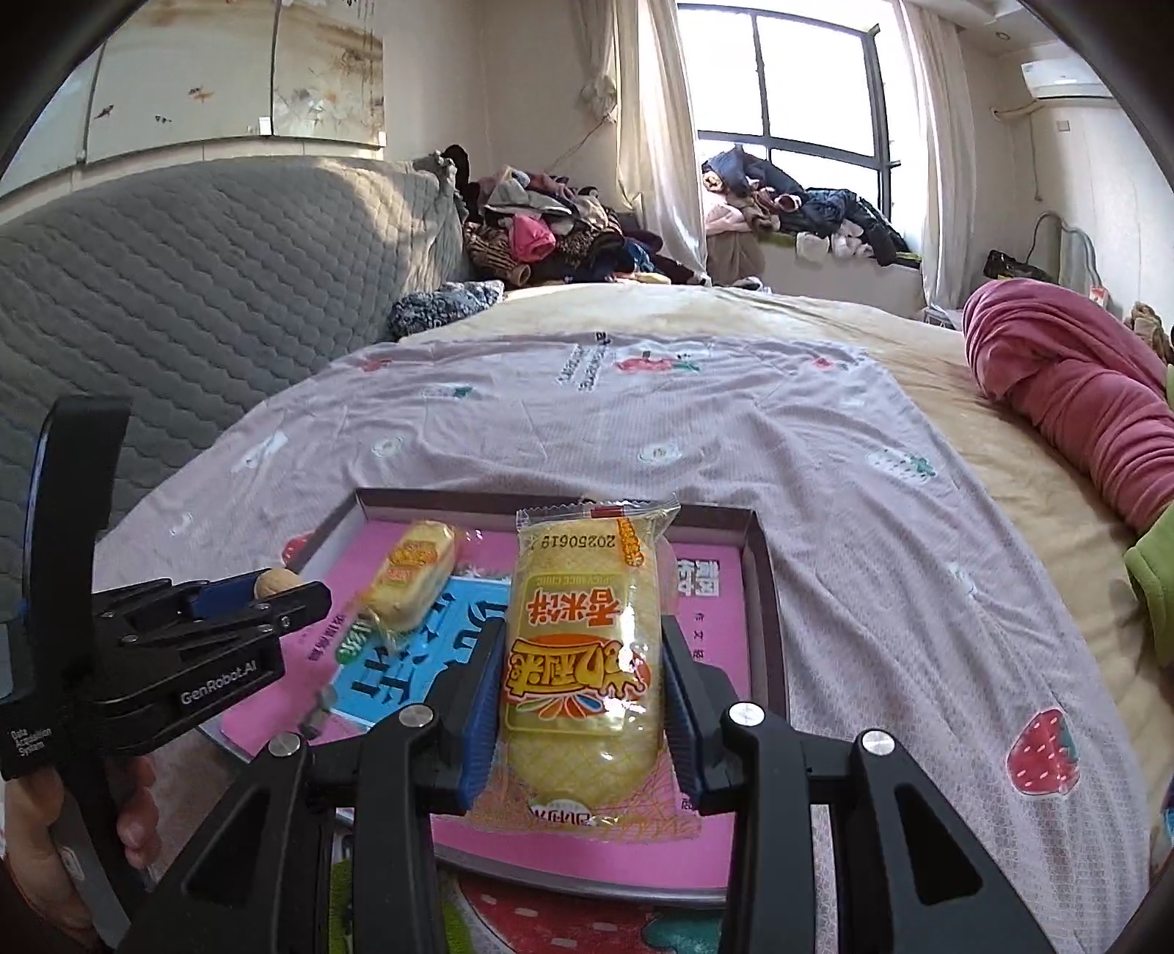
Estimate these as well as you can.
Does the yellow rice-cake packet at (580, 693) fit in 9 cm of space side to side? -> yes
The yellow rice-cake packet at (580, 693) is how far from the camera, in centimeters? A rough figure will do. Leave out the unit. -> 9
